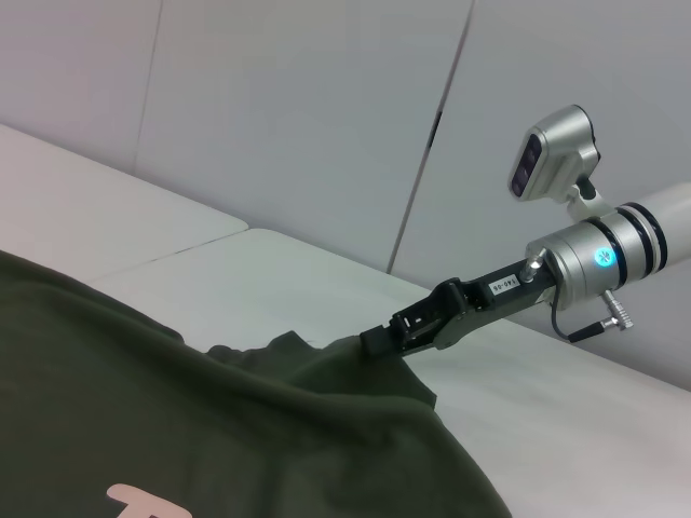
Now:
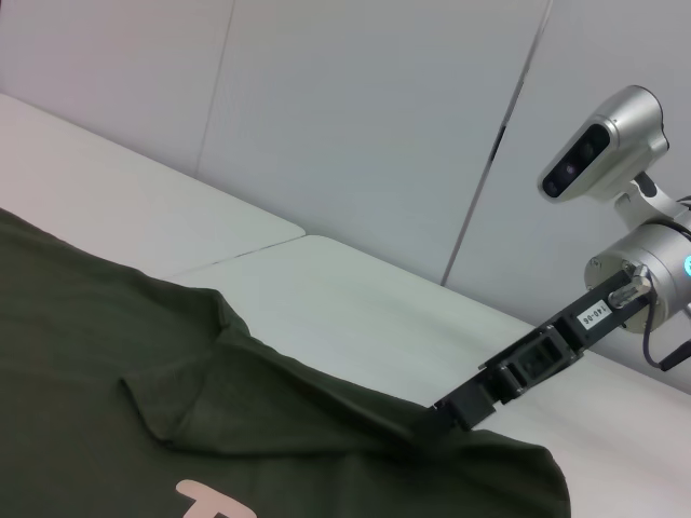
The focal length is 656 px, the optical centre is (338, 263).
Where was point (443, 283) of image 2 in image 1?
[388, 271]
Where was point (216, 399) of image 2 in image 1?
[151, 400]
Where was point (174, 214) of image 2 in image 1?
[109, 212]
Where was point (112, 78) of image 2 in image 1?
[41, 75]
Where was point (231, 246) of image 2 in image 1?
[170, 243]
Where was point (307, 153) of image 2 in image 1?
[246, 146]
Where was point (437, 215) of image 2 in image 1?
[380, 203]
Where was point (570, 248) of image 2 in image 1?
[509, 230]
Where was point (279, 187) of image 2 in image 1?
[219, 181]
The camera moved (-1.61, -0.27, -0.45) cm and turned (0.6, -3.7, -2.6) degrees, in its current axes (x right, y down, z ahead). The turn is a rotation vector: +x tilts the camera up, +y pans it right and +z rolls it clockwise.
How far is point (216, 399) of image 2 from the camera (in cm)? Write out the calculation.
Same point in image 1: (151, 400)
Lens distortion: small
Corrected for the turn = (151, 400) rotated by (-0.6, 3.7, 2.6) degrees = (190, 397)
Parallax in x = 190 - 216 = -26 px
Pixels from centre = 190 - 338 = -148 px
Depth = (focal length * move right - pixels from centre * move ahead) / parallax = (656 * (-1.61) - (-148) * (-0.45)) / (-26) = (-1056.16 - 66.6) / (-26) = -1122.76 / (-26) = 43.2 cm
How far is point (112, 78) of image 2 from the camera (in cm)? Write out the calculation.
Same point in image 1: (41, 75)
Lens distortion: small
Corrected for the turn = (41, 75) rotated by (-0.6, 3.7, 2.6) degrees = (100, 75)
Parallax in x = 100 - 112 = -12 px
Pixels from centre = 100 - 338 = -238 px
Depth = (focal length * move right - pixels from centre * move ahead) / parallax = (656 * (-1.61) - (-238) * (-0.45)) / (-12) = (-1056.16 - 107.1) / (-12) = -1163.26 / (-12) = 96.9 cm
